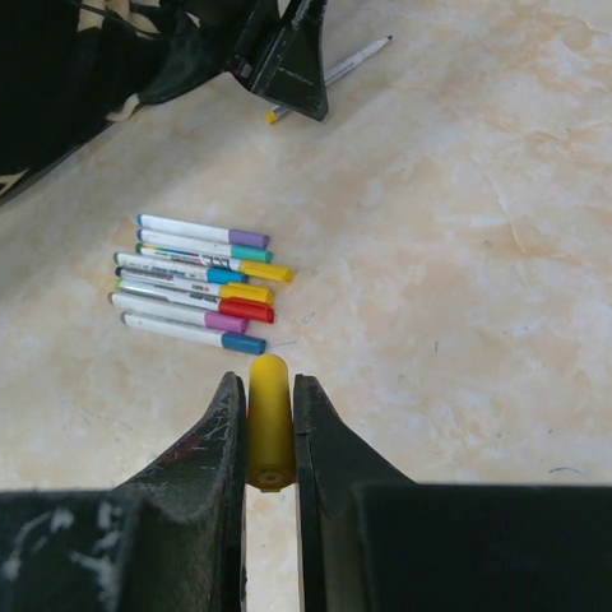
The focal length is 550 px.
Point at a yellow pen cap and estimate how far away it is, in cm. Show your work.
Pixel: (237, 290)
Endpoints: (221, 288), (273, 297)
Size in the image = sqrt((273 - 221)**2 + (297 - 288)**2) = 53 px
True size ~ 4.1 cm
Depth = focal length * true size / size in the image = 550 * 4.1 / 53 = 42.5 cm
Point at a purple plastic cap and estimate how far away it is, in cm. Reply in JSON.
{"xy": [218, 321], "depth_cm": 40.1}
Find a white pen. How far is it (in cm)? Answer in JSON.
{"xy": [346, 66], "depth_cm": 48.5}
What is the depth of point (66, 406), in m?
0.418
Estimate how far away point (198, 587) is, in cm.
5.4
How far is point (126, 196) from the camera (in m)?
0.494
